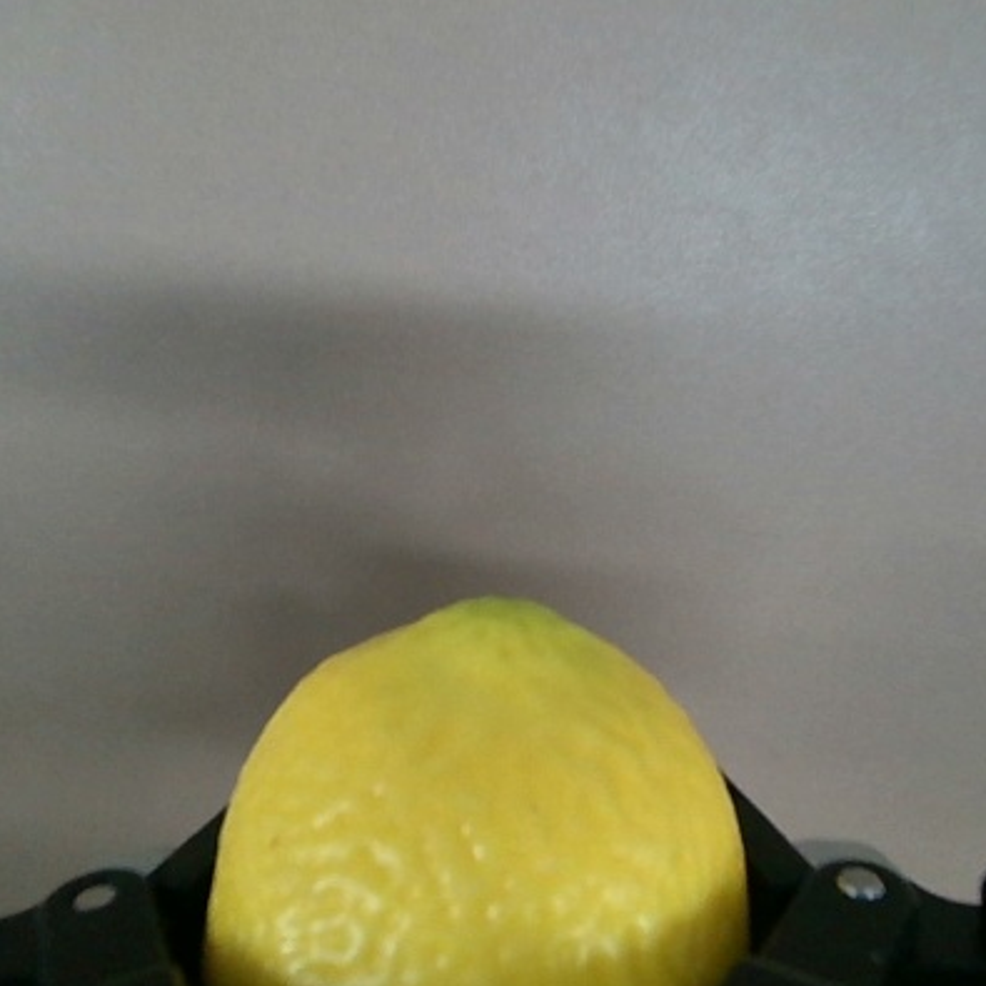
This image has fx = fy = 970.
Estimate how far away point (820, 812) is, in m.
0.282
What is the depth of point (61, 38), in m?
0.250
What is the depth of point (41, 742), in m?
0.281
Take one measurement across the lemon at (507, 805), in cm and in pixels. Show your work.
Real size ≈ 6.6 cm
Opposite edges: (230, 805), (730, 805)
Size in the image = 730 − 230 = 500 px
